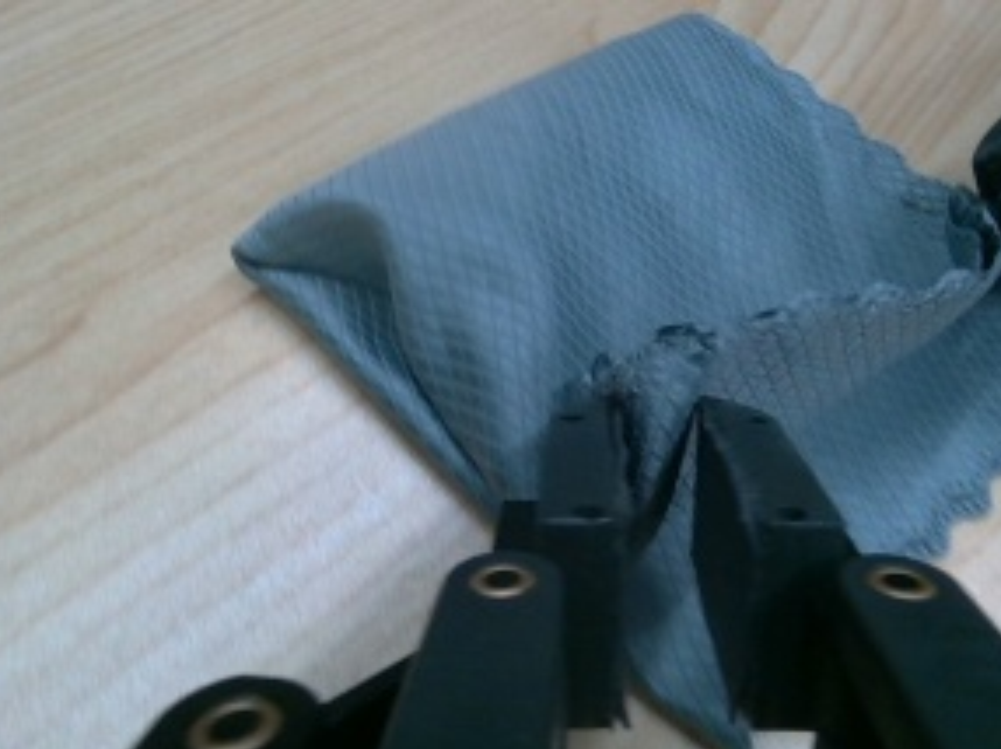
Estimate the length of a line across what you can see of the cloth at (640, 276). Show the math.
True size ≈ 10.9 cm
Edges: (466, 109), (930, 555)
Size in the image = √((930 - 466)² + (555 - 109)²) = 644 px
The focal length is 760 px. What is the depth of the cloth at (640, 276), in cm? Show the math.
Depth = focal length × true size / size in the image = 760 × 10.9 / 644 = 12.9 cm
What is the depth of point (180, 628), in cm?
10.6
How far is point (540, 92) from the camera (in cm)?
14.0
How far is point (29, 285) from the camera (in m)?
0.131
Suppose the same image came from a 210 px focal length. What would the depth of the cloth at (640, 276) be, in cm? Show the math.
Depth = focal length × true size / size in the image = 210 × 10.9 / 644 = 3.6 cm
